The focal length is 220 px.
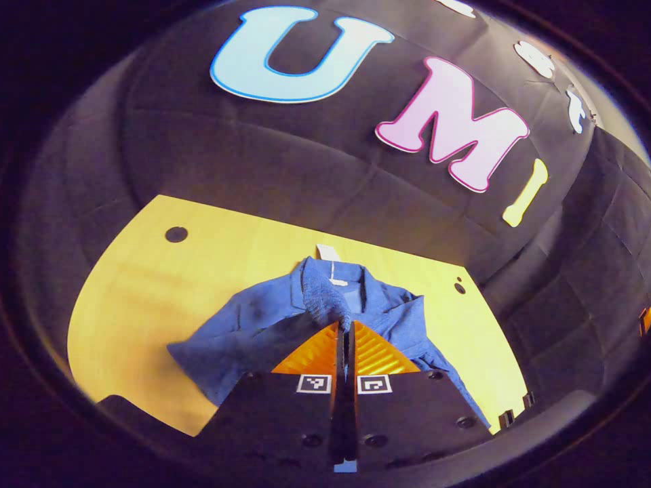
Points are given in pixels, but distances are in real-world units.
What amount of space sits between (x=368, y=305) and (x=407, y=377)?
37.3cm

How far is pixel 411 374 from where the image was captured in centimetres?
6.9

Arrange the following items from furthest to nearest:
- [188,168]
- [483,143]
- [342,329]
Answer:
[188,168]
[483,143]
[342,329]

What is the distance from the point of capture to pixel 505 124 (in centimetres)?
32.0

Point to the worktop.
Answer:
[134, 284]

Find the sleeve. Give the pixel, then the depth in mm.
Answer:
(323, 298), 174 mm

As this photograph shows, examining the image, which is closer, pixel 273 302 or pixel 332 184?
pixel 273 302

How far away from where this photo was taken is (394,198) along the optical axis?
522 mm

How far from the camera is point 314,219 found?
0.58 m

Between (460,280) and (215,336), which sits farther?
(460,280)

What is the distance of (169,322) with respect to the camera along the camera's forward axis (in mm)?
268

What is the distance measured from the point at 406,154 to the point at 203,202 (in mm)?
548

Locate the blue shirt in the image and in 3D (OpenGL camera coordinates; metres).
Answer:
[249, 332], at (-0.113, -0.144, -0.279)

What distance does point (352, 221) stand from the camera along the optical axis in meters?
0.59

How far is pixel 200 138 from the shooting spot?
0.38m

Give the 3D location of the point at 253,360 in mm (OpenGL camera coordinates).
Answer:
(-101, -175, -242)

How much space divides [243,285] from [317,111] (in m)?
0.41

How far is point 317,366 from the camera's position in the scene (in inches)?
3.46

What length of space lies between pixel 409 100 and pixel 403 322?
52.1 centimetres

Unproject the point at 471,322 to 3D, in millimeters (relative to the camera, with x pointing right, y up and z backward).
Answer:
(421, -263, -489)
